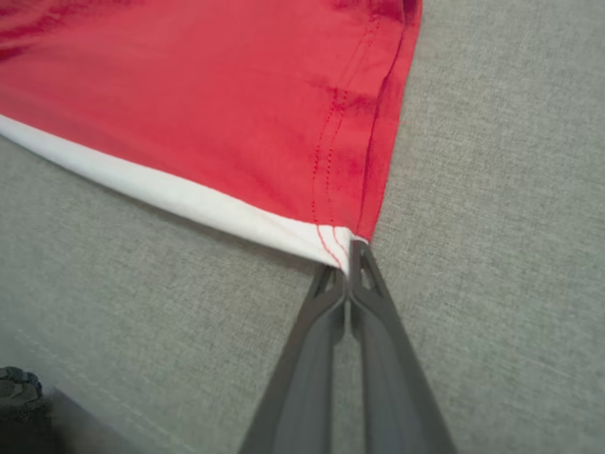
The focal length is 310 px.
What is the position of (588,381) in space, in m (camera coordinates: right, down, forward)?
(0.083, 0.045, 0.080)

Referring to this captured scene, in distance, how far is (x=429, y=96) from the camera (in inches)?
5.05

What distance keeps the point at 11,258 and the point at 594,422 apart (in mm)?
226

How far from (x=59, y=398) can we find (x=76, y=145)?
10.9 centimetres

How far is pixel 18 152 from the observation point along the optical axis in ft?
0.55

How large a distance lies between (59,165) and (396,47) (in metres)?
0.17

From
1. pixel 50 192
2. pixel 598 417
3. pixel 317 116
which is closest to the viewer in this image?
pixel 598 417

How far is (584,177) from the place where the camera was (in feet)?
0.33

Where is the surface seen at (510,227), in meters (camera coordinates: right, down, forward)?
(0.072, 0.000, 0.101)

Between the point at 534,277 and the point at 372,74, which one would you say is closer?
the point at 534,277

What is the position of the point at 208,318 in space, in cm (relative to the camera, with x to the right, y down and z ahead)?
(-3.3, 3.3, 11.4)

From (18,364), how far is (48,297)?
0.089 ft

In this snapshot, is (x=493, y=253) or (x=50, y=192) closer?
(x=493, y=253)

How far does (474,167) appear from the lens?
112mm

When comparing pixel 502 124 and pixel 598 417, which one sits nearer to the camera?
pixel 598 417

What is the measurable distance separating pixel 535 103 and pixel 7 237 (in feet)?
0.78

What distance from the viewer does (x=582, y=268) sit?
0.297ft

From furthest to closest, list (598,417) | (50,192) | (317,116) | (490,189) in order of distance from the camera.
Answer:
1. (50,192)
2. (317,116)
3. (490,189)
4. (598,417)

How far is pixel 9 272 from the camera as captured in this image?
14.5cm

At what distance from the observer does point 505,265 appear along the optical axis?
0.10 metres

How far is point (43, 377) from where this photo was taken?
0.12 m

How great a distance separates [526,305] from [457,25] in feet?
0.44

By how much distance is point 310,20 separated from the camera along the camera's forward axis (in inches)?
6.12
